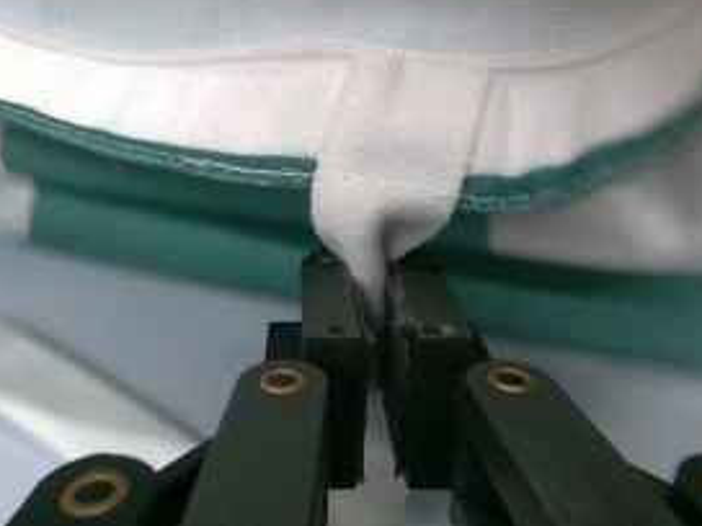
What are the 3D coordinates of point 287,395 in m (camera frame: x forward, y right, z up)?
(0.067, -0.008, -0.016)

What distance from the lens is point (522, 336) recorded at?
0.143m

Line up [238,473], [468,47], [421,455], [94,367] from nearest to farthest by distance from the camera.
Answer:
[238,473]
[421,455]
[468,47]
[94,367]

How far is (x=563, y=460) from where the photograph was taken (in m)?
0.056

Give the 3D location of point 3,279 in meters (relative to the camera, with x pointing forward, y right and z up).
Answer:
(0.197, -0.125, -0.006)

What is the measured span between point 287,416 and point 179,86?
79 mm

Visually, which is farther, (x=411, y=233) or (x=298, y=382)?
(x=411, y=233)

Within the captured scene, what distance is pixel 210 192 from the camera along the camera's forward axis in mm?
156

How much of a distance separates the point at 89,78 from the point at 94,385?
0.086 metres

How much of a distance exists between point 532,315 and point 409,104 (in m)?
0.067

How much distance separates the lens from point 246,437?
0.194ft

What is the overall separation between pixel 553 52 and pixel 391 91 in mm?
28

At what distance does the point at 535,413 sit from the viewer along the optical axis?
0.064 metres

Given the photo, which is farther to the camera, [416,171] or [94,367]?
[94,367]

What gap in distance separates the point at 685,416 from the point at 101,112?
0.493 feet

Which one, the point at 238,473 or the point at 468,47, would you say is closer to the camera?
the point at 238,473

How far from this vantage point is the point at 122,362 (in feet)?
0.544

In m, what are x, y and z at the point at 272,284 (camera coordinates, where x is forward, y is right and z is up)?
(0.163, -0.023, -0.006)

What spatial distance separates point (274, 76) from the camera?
0.107 meters

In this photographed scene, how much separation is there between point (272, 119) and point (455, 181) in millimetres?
37

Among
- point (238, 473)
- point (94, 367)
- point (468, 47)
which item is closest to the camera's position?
point (238, 473)

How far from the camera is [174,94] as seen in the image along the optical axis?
4.47 inches

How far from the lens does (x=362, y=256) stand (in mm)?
97
